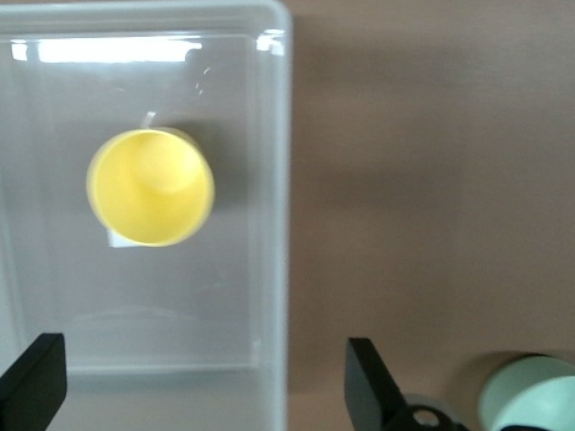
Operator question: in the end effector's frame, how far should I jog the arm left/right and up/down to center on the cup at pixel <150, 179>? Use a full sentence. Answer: Move the gripper 6 cm to the left and 5 cm up.
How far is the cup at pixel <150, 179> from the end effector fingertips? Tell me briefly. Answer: The fingertips are 24 cm from the cup at pixel <150, 179>.
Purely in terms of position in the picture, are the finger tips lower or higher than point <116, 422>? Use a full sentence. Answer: The finger tips are higher in the picture.
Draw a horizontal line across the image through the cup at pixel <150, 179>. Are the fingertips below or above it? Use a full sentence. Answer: The fingertips appear below the cup at pixel <150, 179> in the image.
